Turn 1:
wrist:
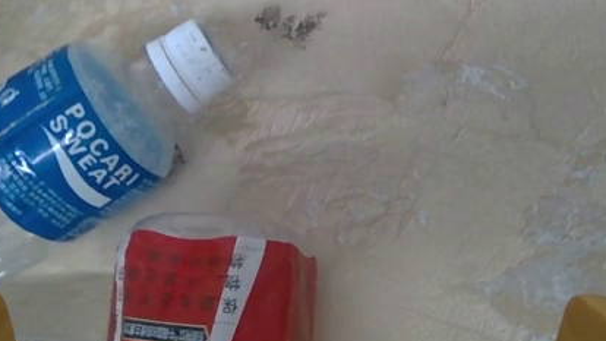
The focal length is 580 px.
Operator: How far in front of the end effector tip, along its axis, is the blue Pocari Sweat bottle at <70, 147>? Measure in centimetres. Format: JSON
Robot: {"value_cm": 9.6}
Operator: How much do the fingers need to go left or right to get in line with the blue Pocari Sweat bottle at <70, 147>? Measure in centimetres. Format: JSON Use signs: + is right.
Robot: {"right_cm": -7.1}
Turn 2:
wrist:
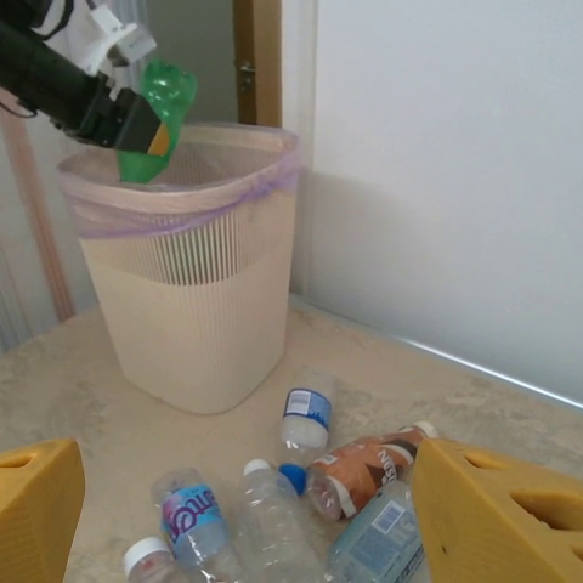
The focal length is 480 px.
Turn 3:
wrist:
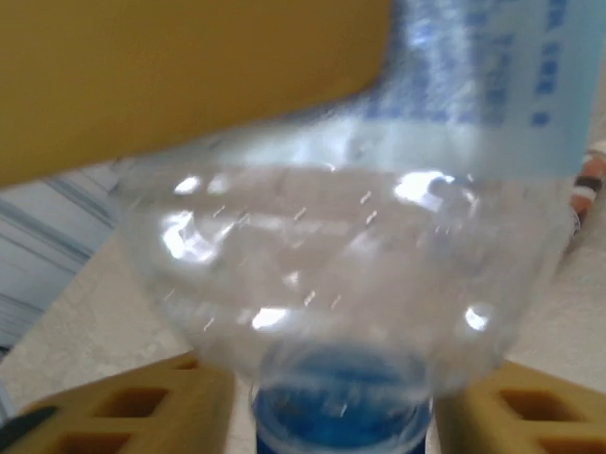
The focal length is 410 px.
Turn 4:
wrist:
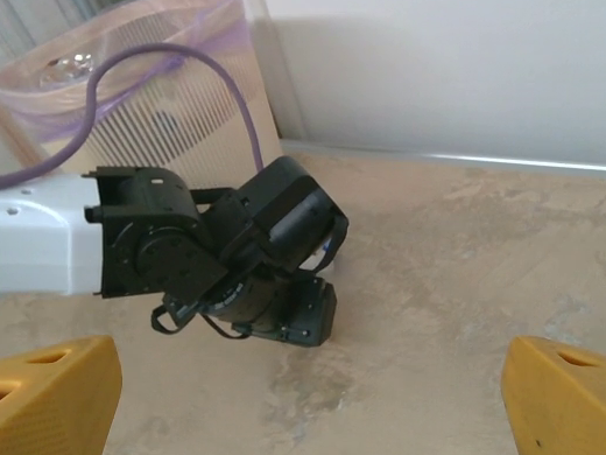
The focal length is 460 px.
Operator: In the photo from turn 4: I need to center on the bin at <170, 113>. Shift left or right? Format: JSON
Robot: {"value": "left"}
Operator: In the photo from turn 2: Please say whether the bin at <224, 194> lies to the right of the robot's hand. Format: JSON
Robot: {"value": false}
